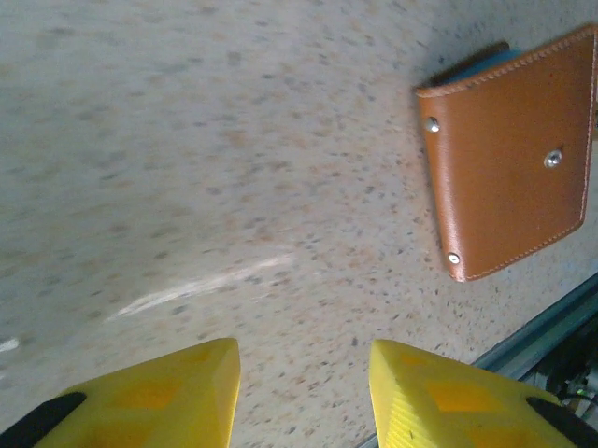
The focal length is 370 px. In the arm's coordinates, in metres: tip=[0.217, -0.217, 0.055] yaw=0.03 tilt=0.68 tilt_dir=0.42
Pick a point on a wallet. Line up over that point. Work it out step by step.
Wallet: at (509, 121)
Where the gripper would land: (228, 296)
Error right in the image: about 0.118 m
Error up in the image: about 0.061 m
Image right, in the arm's axes = (cos(yaw), sin(yaw)) = (cos(0.03), sin(0.03)) = (1.000, 0.030)
Image up, in the arm's axes = (-sin(yaw), cos(yaw)) = (-0.030, 1.000)
Move = error right * image right + error up * image up = 0.118 * (1.000, 0.030) + 0.061 * (-0.030, 1.000) = (0.116, 0.065) m
Goal = tip + move = (0.217, -0.217) + (0.116, 0.065) = (0.333, -0.152) m
Length of the move = sqrt(0.116^2 + 0.065^2) = 0.133 m
Lined up before moving (within 0.02 m)? 0.133 >= 0.02, so no
